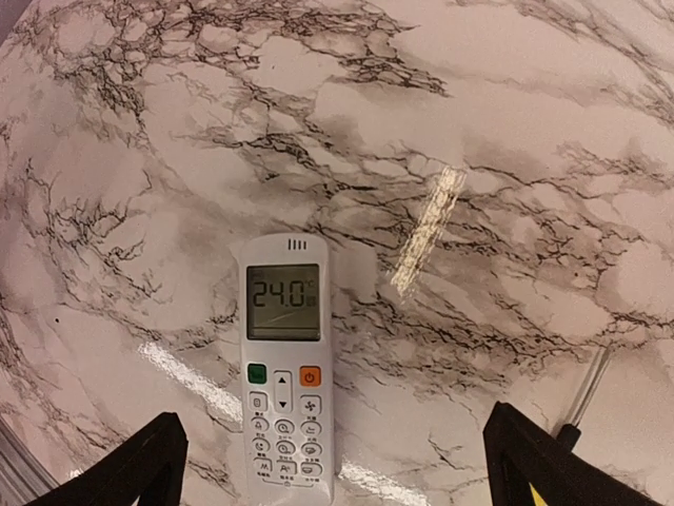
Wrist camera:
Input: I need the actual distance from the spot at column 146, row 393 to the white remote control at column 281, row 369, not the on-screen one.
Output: ~101 millimeters
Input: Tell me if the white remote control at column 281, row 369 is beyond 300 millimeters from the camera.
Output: nope
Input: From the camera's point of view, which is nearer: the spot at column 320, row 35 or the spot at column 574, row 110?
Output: the spot at column 574, row 110
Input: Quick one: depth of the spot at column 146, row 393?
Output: ~195 millimeters
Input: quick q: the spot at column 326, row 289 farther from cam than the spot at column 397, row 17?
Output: nope
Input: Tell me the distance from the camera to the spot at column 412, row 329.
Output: ~180 millimeters
